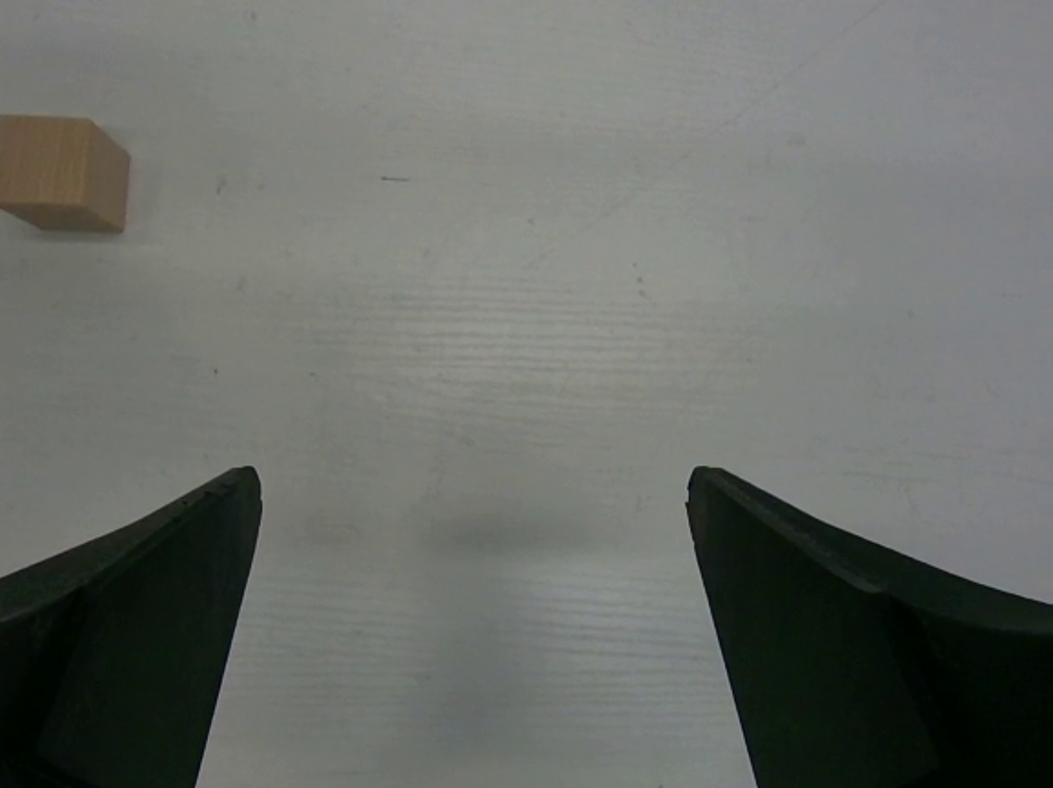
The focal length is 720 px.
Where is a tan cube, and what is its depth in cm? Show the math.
Position in the image: (59, 171)
Endpoints: (55, 230), (64, 118)
Size in pixels = √((64 - 55)² + (230 - 118)²) = 112 px
True size ≈ 3.8 cm
Depth = focal length × true size / size in pixels = 720 × 3.8 / 112 = 24.4 cm
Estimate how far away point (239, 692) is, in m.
0.235
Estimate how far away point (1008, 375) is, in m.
0.253
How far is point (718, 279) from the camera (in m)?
0.253
